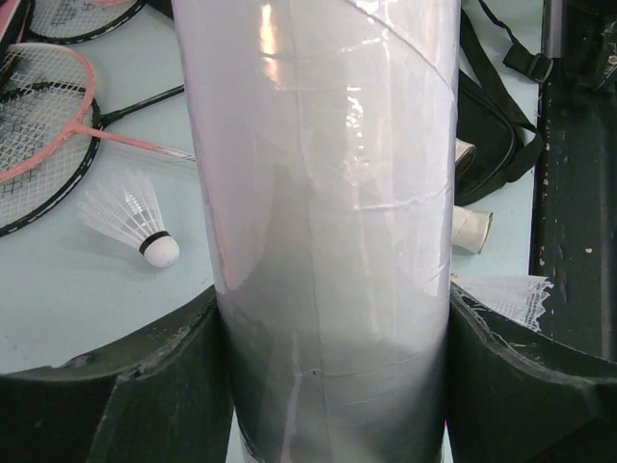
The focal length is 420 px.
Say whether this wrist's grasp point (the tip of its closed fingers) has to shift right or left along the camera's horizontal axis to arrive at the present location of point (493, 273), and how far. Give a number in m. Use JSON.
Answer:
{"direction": "right", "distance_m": 0.120}

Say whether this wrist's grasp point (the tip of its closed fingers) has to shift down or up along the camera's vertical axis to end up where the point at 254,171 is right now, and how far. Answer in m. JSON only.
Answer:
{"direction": "up", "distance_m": 0.029}

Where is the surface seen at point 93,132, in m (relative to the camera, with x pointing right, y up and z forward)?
(-0.213, 0.099, 0.435)

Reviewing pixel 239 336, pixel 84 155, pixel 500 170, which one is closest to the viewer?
pixel 239 336

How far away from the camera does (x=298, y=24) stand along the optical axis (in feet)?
0.220

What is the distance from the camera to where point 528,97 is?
0.341 metres

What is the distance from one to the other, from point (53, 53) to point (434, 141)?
0.587 m

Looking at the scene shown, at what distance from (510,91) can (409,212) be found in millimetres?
334

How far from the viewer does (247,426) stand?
0.352ft

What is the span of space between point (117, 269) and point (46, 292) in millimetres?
67

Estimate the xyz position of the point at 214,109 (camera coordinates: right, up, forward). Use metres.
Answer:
(-0.017, 0.023, 0.079)

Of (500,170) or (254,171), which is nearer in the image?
(254,171)

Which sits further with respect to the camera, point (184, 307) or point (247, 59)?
point (184, 307)

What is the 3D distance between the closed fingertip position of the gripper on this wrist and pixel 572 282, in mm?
205

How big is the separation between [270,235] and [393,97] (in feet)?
0.111

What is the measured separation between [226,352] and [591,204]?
29.3 cm

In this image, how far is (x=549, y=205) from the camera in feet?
0.962

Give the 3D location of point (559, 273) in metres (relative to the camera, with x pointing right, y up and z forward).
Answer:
(0.174, -0.029, 0.271)

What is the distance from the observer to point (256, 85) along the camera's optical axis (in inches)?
2.83

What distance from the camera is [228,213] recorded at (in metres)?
0.085

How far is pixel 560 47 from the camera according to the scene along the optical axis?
0.353 metres

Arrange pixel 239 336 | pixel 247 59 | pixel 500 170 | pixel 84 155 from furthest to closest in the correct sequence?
pixel 84 155
pixel 500 170
pixel 239 336
pixel 247 59

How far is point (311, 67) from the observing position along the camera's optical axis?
0.069 metres

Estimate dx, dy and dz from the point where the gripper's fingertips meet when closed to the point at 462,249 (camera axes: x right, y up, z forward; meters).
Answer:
(0.102, 0.005, 0.149)

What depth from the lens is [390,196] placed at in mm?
77

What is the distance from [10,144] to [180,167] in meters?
0.203

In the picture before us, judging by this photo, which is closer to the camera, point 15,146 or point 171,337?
point 171,337
